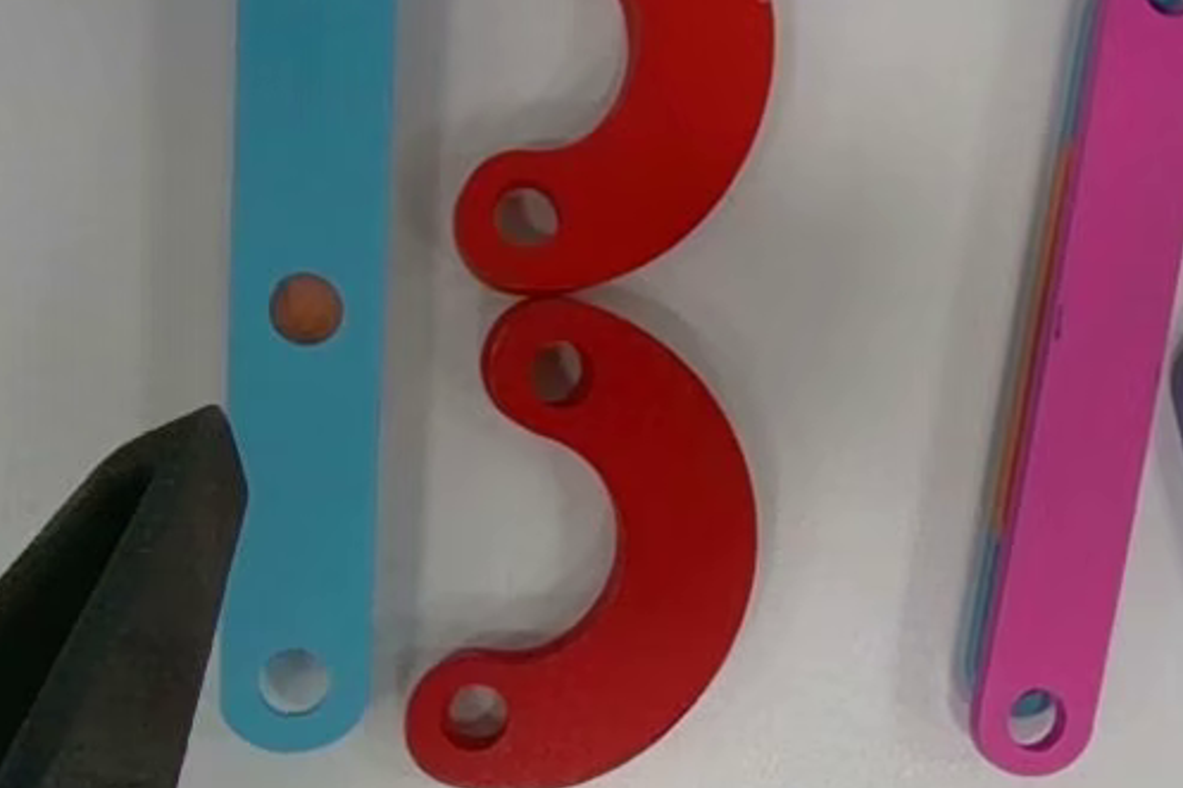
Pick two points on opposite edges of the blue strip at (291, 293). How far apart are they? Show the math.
Actual size ≈ 2.0 cm
Edge pixels: (229, 292), (383, 296)
Size in pixels = √((383 − 229)² + (296 − 292)²) = 154 px
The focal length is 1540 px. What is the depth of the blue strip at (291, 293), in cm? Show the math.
Depth = focal length × actual size / size in pixels = 1540 × 2.0 / 154 = 20.0 cm
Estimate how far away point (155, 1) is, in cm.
20.6
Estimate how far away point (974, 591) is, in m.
0.244
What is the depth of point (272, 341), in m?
0.203
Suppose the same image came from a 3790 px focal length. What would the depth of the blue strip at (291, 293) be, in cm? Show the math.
Depth = focal length × actual size / size in pixels = 3790 × 2.0 / 154 = 49.2 cm
